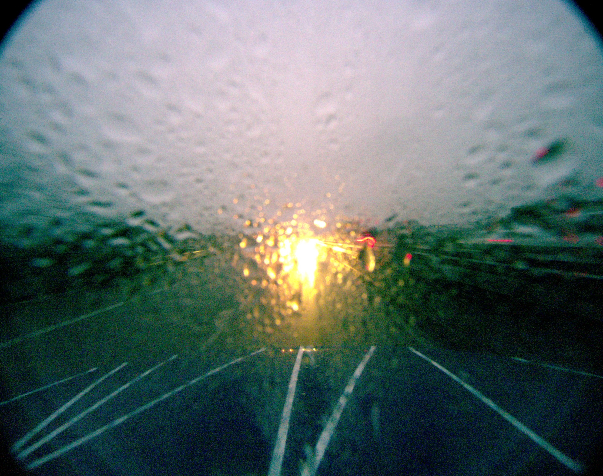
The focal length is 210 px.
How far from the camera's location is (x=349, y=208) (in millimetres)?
2958

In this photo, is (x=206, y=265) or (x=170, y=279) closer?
(x=170, y=279)

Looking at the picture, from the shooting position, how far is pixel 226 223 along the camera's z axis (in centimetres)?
6301

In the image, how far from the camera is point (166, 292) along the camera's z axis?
709 cm

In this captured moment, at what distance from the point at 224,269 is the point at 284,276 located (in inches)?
188

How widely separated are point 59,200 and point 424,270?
22.1 metres

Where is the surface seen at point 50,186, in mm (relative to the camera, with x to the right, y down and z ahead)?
(-17778, -3837, 14935)

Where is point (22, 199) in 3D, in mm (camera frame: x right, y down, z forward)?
(-14078, -2023, 10640)

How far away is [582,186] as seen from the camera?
2759 cm

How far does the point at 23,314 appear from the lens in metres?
5.22

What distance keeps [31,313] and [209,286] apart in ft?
14.1

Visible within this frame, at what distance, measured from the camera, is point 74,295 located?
23.6 feet

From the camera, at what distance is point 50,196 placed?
568 inches

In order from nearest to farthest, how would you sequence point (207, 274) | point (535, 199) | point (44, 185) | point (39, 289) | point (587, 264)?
1. point (587, 264)
2. point (39, 289)
3. point (207, 274)
4. point (44, 185)
5. point (535, 199)

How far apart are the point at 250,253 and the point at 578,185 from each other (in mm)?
41324

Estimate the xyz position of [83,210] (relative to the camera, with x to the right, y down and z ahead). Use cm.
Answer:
(-2002, -268, 1932)

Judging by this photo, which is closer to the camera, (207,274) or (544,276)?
(544,276)

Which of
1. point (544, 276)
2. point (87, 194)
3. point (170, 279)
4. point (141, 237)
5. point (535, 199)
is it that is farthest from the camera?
point (535, 199)

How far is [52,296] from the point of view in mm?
7082

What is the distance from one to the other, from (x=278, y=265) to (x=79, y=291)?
867 centimetres

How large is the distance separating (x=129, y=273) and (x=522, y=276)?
48.1 ft

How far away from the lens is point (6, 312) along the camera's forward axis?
5591mm

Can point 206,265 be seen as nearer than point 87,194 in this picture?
Yes
